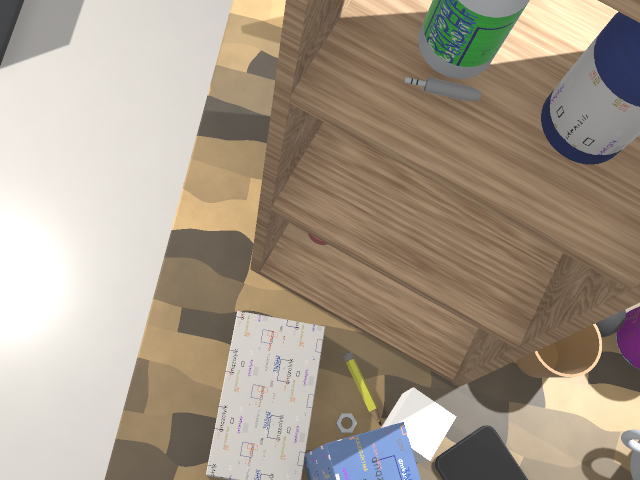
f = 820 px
In the real scene, the spot at column 96, row 365 and the cube at column 421, row 422 are separated by 31.4 inches, point to point.
In the real scene, the spot at column 155, row 359 and the pencil at column 362, row 385 are separated by 8.8 inches, point to point.
In the real scene, the box at column 266, row 399 and the plug at column 446, row 88 are separated by 17.0 inches, point to point.
In the real scene, the spot at column 54, row 136 and the spot at column 282, row 253 are separated by 33.0 inches, point to point.
In the real scene, the spot at column 292, row 334 and the spot at column 223, row 457 are separated by 5.6 inches, point to point.
From the viewpoint of this photo, the pencil at column 362, row 385 is 34.4 inches away.
